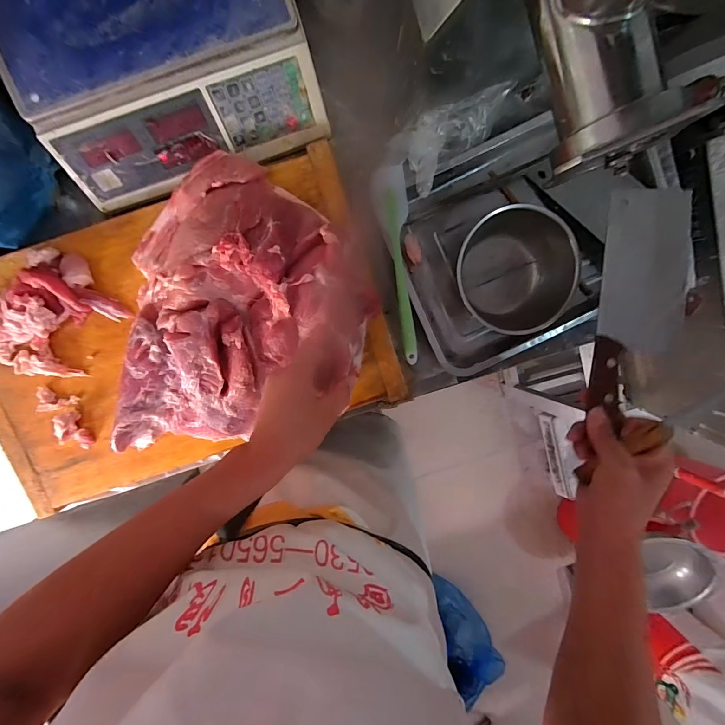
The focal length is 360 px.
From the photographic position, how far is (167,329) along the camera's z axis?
445mm

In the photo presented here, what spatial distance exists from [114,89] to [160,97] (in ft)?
0.15

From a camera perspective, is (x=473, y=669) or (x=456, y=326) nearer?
(x=456, y=326)

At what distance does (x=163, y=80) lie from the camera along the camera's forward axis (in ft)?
1.34

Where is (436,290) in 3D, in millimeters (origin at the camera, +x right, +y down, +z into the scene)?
(112, -110, 555)

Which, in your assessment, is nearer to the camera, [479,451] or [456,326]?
[456,326]

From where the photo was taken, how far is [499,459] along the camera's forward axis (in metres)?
1.54

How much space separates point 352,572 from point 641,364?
876 millimetres

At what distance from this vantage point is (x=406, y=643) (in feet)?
0.97

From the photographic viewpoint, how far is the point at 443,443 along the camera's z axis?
1618 mm

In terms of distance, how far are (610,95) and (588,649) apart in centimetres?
49.8

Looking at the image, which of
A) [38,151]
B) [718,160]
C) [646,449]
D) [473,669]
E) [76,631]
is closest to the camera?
[76,631]

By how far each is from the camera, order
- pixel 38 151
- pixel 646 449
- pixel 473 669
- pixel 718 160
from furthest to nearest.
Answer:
pixel 473 669, pixel 718 160, pixel 38 151, pixel 646 449

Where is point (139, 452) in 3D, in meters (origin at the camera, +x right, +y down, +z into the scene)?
(-0.320, 0.129, 0.521)

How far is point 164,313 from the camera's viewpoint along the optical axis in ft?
1.51

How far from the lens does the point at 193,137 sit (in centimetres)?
46.3

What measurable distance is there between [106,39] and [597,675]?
826 mm

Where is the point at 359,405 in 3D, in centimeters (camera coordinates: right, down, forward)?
(-0.5, 6.3, 53.0)

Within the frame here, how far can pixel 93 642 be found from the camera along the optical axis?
0.945 ft

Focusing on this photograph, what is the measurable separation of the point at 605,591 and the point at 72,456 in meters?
0.69

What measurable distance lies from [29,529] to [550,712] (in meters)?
1.71

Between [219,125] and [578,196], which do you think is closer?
[219,125]

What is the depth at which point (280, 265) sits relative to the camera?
0.44 metres
